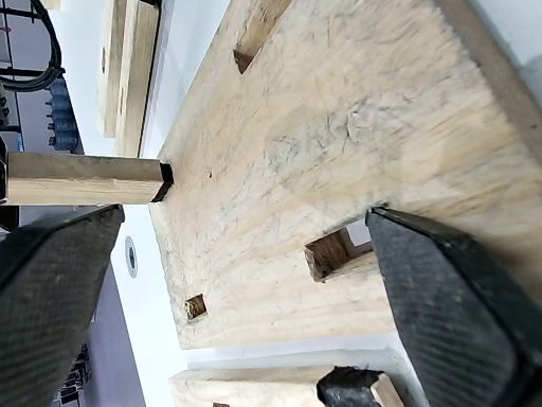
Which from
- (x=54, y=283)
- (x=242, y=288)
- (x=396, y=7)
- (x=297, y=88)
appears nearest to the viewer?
(x=54, y=283)

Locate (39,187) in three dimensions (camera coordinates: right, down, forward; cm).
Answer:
(-14.9, -1.1, 20.0)

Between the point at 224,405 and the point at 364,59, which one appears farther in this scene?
the point at 224,405

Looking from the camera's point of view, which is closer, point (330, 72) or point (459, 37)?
point (459, 37)

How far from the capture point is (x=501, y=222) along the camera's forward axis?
0.071m

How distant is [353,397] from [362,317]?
0.034 m

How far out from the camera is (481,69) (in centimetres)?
7.4

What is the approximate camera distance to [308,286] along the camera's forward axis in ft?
0.402

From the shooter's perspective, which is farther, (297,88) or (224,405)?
(224,405)

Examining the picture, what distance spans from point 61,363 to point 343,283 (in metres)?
0.079

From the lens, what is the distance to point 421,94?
0.081 metres

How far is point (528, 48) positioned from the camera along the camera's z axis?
7.8 centimetres

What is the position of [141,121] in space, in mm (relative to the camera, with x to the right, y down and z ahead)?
(-127, -81, 308)

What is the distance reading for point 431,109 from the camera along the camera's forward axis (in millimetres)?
78

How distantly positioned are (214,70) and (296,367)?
0.143m

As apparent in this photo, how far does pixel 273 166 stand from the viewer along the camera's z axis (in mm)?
123

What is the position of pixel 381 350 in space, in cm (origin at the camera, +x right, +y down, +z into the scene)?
(4.0, 5.3, 11.8)

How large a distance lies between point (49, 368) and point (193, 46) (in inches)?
8.21

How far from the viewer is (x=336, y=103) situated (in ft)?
0.342

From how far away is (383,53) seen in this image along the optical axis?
0.091 m

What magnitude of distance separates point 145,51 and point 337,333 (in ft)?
0.860

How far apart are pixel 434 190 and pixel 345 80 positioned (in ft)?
0.147

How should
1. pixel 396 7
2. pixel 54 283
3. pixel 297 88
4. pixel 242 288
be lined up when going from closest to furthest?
pixel 54 283, pixel 396 7, pixel 297 88, pixel 242 288
